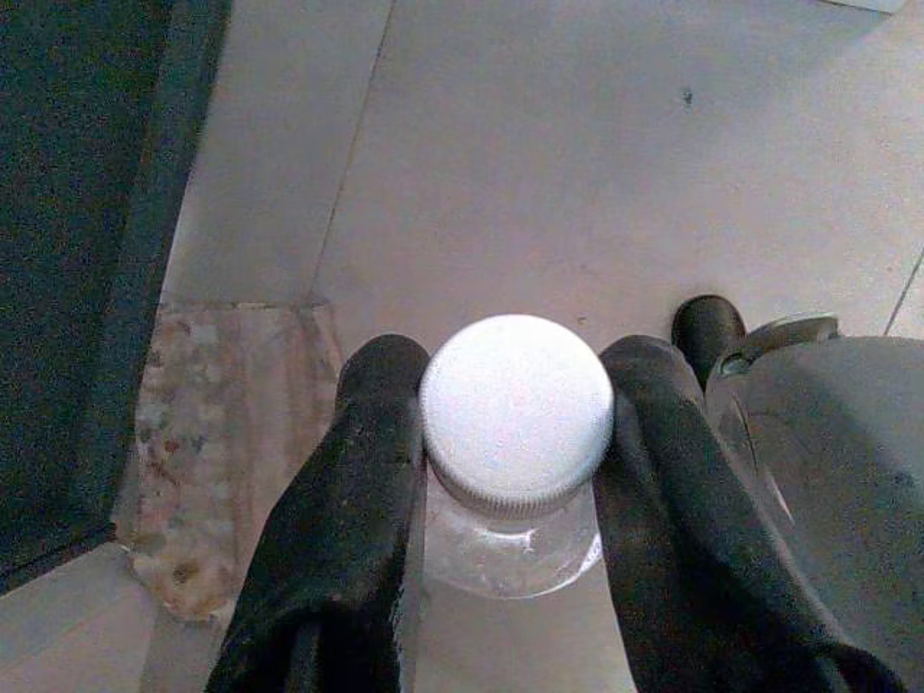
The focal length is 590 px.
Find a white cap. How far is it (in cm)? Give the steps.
Position in the image: (514, 390)
Opposite edges: (516, 315), (516, 517)
Apparent size = 517 - 315 = 202 px
Real size ≈ 2.9 cm
Depth = focal length × real size / apparent size = 590 × 2.9 / 202 = 8.5 cm
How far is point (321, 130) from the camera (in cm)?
68.2
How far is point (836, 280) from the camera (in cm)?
57.4
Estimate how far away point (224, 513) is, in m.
0.775
